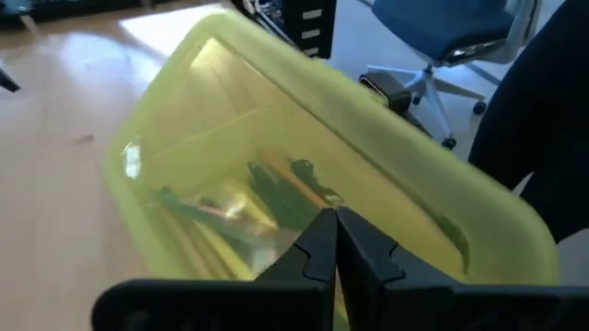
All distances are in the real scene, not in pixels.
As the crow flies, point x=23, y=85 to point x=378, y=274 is 465 mm.
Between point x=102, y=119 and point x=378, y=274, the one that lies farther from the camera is point x=102, y=119.
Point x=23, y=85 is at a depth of 352 mm.
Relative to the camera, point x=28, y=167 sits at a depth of 268 mm.
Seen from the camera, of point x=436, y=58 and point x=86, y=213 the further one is point x=436, y=58.
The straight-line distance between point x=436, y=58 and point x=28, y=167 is 1308 mm.
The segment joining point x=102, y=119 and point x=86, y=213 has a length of 123 mm.
